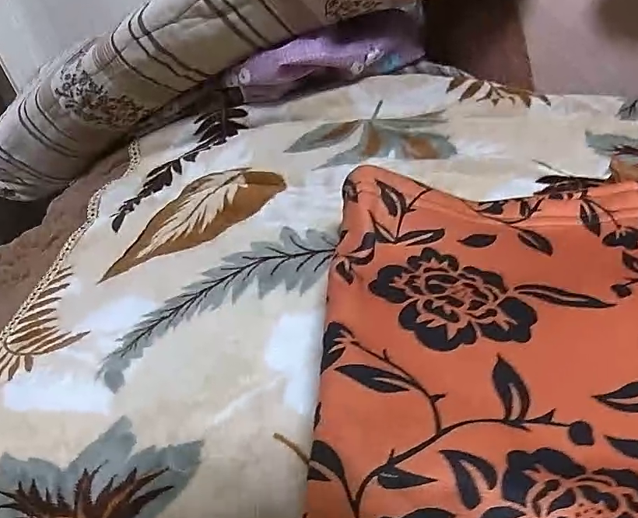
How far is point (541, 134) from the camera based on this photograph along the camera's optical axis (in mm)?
401

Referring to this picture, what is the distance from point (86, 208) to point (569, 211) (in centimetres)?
47.3

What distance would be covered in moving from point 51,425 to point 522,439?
264 millimetres

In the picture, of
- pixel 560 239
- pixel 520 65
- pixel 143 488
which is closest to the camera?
pixel 143 488

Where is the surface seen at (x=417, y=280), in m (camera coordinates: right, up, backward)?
(0.049, -0.010, -0.237)

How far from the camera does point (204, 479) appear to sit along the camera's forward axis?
19.2 centimetres

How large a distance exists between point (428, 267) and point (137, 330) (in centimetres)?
19.3

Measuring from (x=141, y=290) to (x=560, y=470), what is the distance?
30.4 centimetres

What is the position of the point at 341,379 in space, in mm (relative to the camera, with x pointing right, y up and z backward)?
(9, -46, -181)

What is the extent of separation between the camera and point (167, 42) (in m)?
0.434

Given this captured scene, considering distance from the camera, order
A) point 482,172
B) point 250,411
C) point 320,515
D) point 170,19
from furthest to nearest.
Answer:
1. point 170,19
2. point 482,172
3. point 250,411
4. point 320,515

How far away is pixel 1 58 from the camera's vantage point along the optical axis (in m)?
0.824

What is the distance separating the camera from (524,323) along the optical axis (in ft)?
0.671

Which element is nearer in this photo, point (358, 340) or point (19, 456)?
point (358, 340)

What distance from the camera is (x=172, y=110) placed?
1.817 ft

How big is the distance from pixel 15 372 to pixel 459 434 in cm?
32.7

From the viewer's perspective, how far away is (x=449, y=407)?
168 millimetres

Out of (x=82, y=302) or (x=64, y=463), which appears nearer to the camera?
(x=64, y=463)

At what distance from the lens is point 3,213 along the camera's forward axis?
0.851m

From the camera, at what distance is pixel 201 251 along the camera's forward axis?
1.180ft

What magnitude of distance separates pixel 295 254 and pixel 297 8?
27.2cm

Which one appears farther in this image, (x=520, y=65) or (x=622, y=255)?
(x=520, y=65)

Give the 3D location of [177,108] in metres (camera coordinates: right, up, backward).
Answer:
(-0.167, 0.193, -0.553)
